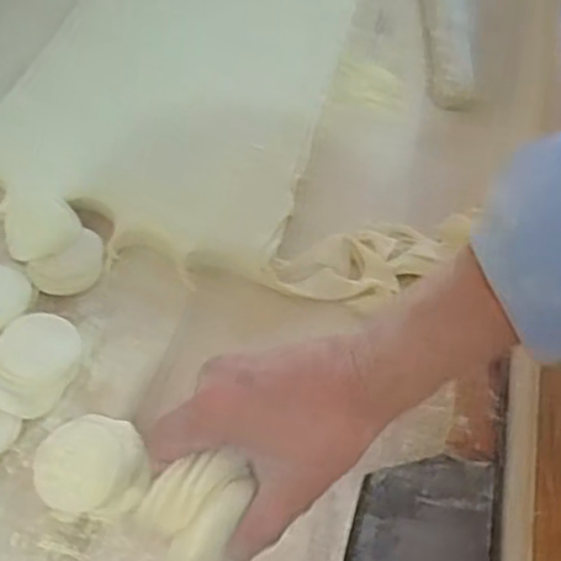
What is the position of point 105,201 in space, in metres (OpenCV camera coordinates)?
(-0.148, -0.067, 0.613)

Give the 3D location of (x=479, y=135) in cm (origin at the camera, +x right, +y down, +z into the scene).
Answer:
(18.2, -13.4, 70.8)

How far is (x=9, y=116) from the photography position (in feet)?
2.233

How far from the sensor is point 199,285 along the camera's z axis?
569mm

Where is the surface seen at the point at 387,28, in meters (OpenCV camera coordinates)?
(0.112, -0.266, 0.806)

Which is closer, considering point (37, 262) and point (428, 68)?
point (37, 262)

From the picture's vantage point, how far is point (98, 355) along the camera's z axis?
1.713ft

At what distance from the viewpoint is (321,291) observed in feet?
1.891

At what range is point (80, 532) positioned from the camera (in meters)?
0.441

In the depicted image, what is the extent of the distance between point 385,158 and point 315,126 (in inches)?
2.79

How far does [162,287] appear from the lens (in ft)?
1.863

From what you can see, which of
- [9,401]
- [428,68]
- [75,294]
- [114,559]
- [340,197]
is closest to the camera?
[114,559]

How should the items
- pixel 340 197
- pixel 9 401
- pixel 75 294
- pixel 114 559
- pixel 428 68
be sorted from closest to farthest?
pixel 114 559, pixel 9 401, pixel 75 294, pixel 340 197, pixel 428 68

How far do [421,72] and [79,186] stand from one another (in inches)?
14.45

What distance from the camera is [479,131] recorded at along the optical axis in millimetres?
714

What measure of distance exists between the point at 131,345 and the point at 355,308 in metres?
0.172

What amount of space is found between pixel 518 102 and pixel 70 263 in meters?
0.469

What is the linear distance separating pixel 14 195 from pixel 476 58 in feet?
1.559

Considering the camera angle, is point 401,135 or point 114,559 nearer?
point 114,559

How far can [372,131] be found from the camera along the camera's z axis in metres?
0.696

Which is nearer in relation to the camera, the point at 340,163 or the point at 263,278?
the point at 263,278

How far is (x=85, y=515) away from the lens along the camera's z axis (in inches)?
17.46

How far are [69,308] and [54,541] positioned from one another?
181mm
